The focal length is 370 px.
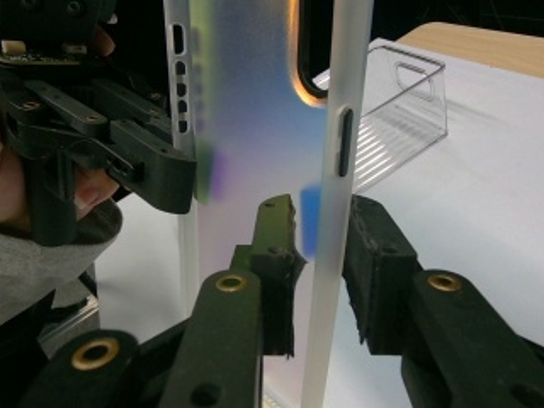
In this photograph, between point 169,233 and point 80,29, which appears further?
point 169,233

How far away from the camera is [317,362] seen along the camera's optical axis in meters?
0.116

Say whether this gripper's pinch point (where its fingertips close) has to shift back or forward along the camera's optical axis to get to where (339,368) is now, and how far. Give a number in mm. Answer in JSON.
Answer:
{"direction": "forward", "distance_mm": 131}

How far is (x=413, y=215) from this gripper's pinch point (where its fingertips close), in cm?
21.8

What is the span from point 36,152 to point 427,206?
0.897 feet

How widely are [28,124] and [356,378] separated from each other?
22.9cm

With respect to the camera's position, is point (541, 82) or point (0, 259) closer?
point (0, 259)

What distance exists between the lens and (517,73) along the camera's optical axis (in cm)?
37.0

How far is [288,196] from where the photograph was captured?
0.116 m

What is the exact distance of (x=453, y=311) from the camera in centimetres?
6.2

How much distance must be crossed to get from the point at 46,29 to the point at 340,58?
0.194 m

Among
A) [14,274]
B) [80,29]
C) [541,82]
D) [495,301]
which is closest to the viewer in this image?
[80,29]

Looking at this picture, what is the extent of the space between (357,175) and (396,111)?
102mm

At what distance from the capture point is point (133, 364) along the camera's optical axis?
0.059 meters

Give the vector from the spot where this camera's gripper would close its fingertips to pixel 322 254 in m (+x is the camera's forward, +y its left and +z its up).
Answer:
(-0.018, 0.000, -0.005)

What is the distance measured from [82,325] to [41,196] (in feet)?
4.188

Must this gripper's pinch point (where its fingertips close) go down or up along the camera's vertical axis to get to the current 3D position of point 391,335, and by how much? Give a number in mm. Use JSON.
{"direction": "down", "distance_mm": 21}

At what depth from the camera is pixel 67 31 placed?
0.206 meters

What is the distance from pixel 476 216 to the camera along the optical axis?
0.913 feet

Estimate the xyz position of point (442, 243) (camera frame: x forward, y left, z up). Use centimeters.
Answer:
(27.4, -13.0, -3.0)

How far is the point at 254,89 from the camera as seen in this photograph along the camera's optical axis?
0.120 m

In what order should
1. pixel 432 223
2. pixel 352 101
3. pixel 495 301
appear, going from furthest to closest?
pixel 432 223
pixel 495 301
pixel 352 101

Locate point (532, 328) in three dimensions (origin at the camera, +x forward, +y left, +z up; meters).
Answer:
(0.212, -0.156, -0.074)

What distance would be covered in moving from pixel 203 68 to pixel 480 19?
61.05 inches

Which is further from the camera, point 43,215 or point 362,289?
point 43,215

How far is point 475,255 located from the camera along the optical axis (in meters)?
0.258

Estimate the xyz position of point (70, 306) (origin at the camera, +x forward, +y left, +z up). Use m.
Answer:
(1.400, 0.751, -0.385)
